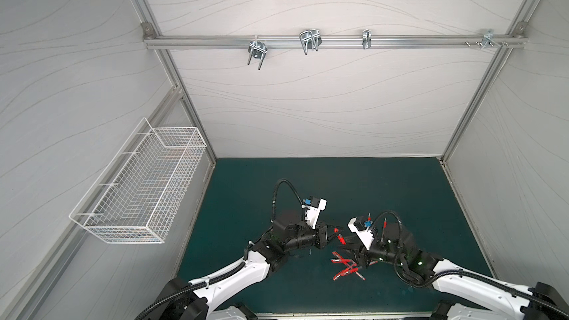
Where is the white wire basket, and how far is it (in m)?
(135, 199), 0.690 m
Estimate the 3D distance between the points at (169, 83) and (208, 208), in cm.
52.0
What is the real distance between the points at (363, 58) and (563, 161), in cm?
68.2
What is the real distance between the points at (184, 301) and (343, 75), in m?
0.86
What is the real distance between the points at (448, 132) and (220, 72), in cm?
103.7
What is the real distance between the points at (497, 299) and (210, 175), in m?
1.19
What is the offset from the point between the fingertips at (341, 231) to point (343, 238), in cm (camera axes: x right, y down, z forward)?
0.6, 2.2, 0.1
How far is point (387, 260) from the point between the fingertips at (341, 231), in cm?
16.4
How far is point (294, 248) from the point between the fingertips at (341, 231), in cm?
16.6
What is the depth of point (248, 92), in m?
0.99
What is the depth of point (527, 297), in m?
0.45
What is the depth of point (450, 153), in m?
1.23
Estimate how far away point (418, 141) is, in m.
1.20
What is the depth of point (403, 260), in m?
0.62
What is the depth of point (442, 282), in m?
0.56
